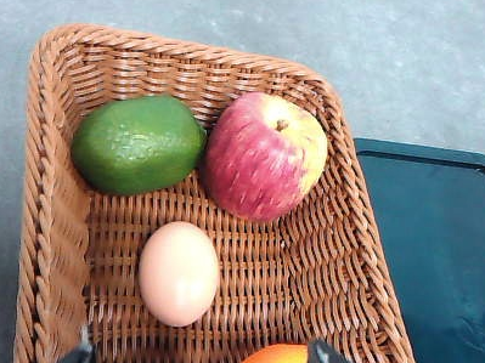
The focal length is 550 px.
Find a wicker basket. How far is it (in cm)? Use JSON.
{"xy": [303, 274], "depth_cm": 34.7}
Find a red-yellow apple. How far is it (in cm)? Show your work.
Position in the image: (265, 159)
Edge pixels: (232, 213), (293, 105)
Size in the image = √((293 − 232)² + (213 − 105)²) = 124 px
True size ≈ 7.5 cm
Depth = focal length × true size ÷ size in the image = 550 × 7.5 ÷ 124 = 33.3 cm
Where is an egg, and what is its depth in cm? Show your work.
Position in the image: (179, 260)
Edge pixels: (179, 221), (179, 325)
Size in the image = 325 − 221 = 104 px
True size ≈ 5.8 cm
Depth = focal length × true size ÷ size in the image = 550 × 5.8 ÷ 104 = 30.7 cm
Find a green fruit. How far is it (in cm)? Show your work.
Position in the image: (140, 145)
Edge pixels: (71, 155), (206, 135)
Size in the image = √((206 − 71)² + (155 − 135)²) = 136 px
True size ≈ 8.0 cm
Depth = focal length × true size ÷ size in the image = 550 × 8.0 ÷ 136 = 32.4 cm
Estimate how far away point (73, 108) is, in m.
0.329
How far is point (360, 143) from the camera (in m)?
0.440
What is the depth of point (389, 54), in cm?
52.3
